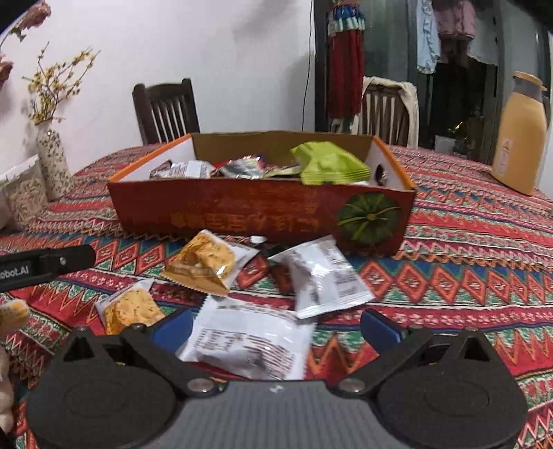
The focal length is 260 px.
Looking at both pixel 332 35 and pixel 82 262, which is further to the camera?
pixel 332 35

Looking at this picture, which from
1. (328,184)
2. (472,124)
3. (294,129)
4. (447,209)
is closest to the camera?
(328,184)

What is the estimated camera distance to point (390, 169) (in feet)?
0.907

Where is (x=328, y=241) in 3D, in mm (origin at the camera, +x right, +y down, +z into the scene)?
(43, -6, 214)

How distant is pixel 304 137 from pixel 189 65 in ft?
3.716

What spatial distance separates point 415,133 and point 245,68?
1.302 metres

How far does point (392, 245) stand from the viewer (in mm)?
234

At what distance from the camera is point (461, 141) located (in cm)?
284.5

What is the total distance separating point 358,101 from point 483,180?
1116 millimetres

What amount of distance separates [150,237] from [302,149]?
20.2 centimetres

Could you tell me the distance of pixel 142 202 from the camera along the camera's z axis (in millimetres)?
255

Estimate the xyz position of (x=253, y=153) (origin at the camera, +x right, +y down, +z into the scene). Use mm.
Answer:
(-42, -169, 431)

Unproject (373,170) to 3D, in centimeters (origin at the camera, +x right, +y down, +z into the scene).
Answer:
(14.3, -11.8, 35.2)

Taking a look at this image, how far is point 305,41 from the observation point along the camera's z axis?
1427 millimetres

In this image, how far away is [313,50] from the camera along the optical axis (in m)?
1.465

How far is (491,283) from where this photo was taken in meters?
0.196

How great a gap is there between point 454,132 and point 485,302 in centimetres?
400.3

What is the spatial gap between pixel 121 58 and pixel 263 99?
4.234 feet

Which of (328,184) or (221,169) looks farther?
(221,169)

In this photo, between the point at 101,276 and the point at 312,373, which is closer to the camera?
the point at 312,373

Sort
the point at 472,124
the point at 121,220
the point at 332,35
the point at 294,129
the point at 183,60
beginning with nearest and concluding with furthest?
the point at 121,220, the point at 183,60, the point at 332,35, the point at 294,129, the point at 472,124

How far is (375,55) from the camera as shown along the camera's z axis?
146.6 centimetres

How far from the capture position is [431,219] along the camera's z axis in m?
0.298
